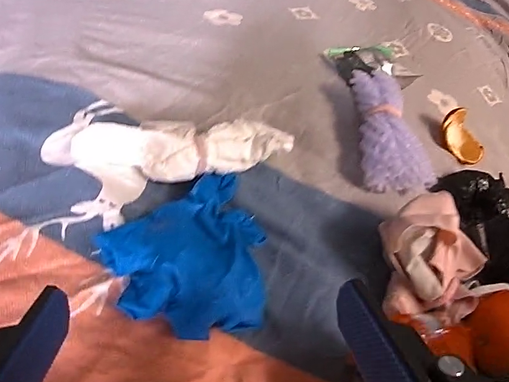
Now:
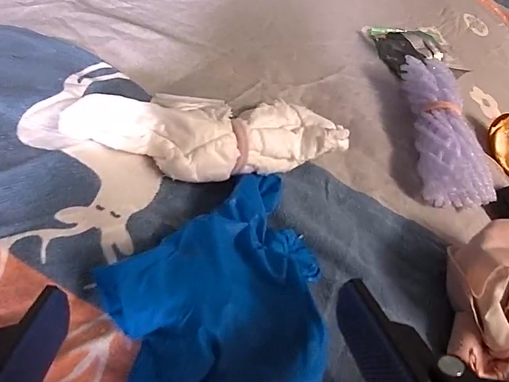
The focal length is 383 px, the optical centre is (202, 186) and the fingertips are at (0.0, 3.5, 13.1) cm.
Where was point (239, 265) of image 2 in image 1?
[196, 231]
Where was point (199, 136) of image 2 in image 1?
[170, 148]
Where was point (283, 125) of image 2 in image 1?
[237, 136]
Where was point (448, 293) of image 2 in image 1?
[384, 257]
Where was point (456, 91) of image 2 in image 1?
[396, 95]
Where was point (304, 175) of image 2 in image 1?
[259, 174]
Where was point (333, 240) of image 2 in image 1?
[278, 219]
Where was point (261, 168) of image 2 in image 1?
[219, 168]
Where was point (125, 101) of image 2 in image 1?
[118, 128]
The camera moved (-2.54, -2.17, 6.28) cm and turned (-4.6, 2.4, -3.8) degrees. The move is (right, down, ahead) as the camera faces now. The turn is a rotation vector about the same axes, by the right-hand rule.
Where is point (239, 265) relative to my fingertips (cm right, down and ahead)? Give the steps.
Match in image 1: (196, 231)
Lens distortion: small
Corrected for the turn = (196, 231) rotated by (4.6, -2.4, 3.8) degrees = (178, 199)
Parallax in y = 199 − 265 = -66 px
Pixels from centre = 199 − 186 = 13 px
Depth = (focal length × move down − pixels from centre × move ahead) / parallax = (383 × (-2.17) − 13 × 6.28) / (-66) = (-831.11 − 81.64) / (-66) = -912.75 / (-66) = 13.8 cm
Right of the camera = (x − centre x) × depth / focal length = (239 − 202) × 13.8 / 383 = 1.3 cm
Down from the camera = (y − centre y) × depth / focal length = (265 − 186) × 13.8 / 383 = 2.8 cm
From the fingertips = (right, down, depth) − fingertips = (1.3, 2.8, 13.8) − (0.0, 3.5, 13.1) = (1.3, -0.7, 0.7) cm
Between the fingers? maybe
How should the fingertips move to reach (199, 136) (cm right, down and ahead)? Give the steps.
Match in image 1: (170, 148)
Lens distortion: small
Corrected for the turn = (170, 148) rotated by (4.6, -2.4, 3.8) degrees = (157, 114)
Parallax in x = 157 − 199 = -42 px
Pixels from centre = 157 − 202 = -45 px
Depth = (focal length × move right − pixels from centre × move ahead) / parallax = (383 × (-2.54) − (-45) × 6.28) / (-42) = (-972.82 − (-282.6)) / (-42) = -690.22 / (-42) = 16.4 cm
Right of the camera = (x − centre x) × depth / focal length = (199 − 202) × 16.4 / 383 = -0.1 cm
Down from the camera = (y − centre y) × depth / focal length = (136 − 186) × 16.4 / 383 = -2.1 cm
From the fingertips = (right, down, depth) − fingertips = (-0.1, -2.1, 16.4) − (0.0, 3.5, 13.1) = (-0.1, -5.6, 3.3) cm
Between the fingers? no
